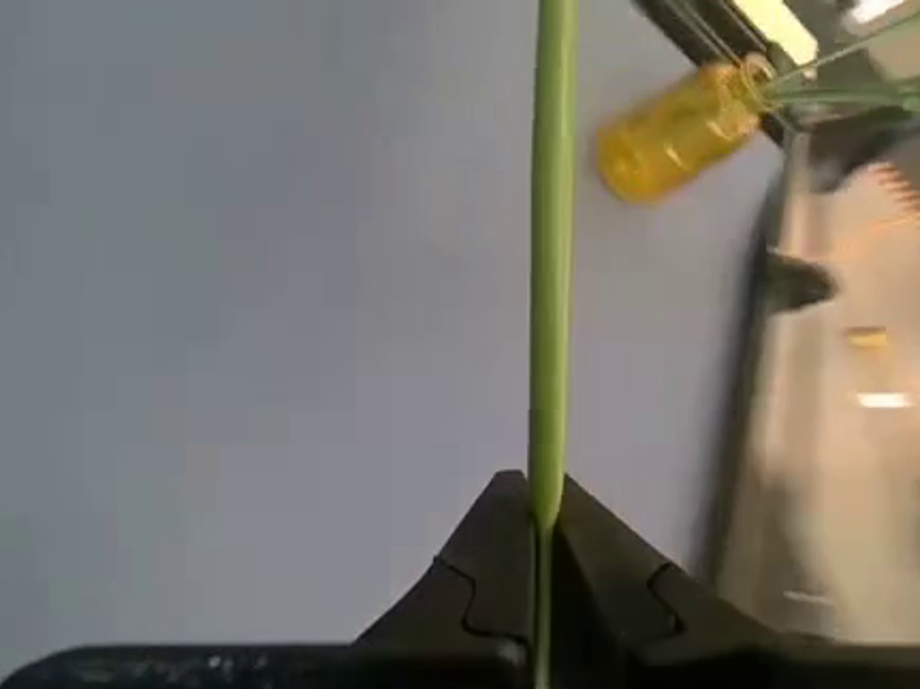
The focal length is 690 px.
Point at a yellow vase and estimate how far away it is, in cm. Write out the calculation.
Pixel: (694, 124)
Opposite edges: (666, 90), (711, 163)
Apparent size = sqrt((711 - 666)**2 + (163 - 90)**2) = 86 px
Physical size ~ 5.4 cm
Distance = focal length * physical size / apparent size = 690 * 5.4 / 86 = 43.3 cm
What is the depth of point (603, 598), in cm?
6.7
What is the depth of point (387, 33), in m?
0.390
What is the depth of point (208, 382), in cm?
29.9
